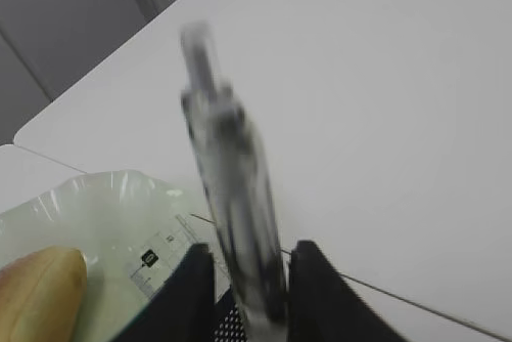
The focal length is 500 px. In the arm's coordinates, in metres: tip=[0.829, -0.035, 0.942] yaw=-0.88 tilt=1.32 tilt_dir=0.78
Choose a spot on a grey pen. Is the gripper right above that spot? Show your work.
Grey pen: pixel (265, 289)
Going straight down, the gripper lands at: (247, 257)
Error right in the picture ≈ 0.004 m
Error up in the picture ≈ -0.009 m
Picture right, in the arm's axes = (cos(yaw), sin(yaw)) = (cos(-0.88), sin(-0.88)) = (0.637, -0.771)
Picture up, in the arm's axes = (-sin(yaw), cos(yaw)) = (0.771, 0.637)
Move = error right · picture right + error up · picture up = 0.004 · (0.637, -0.771) + (-0.009) · (0.771, 0.637) = (-0.004, -0.009) m
Target = tip + move = (0.829, -0.035) + (-0.004, -0.009) = (0.825, -0.044) m
Distance to move = √((-0.004)² + (-0.009)²) = 0.010 m
Lined up (within 0.02 m)? 0.010 < 0.02, so yes
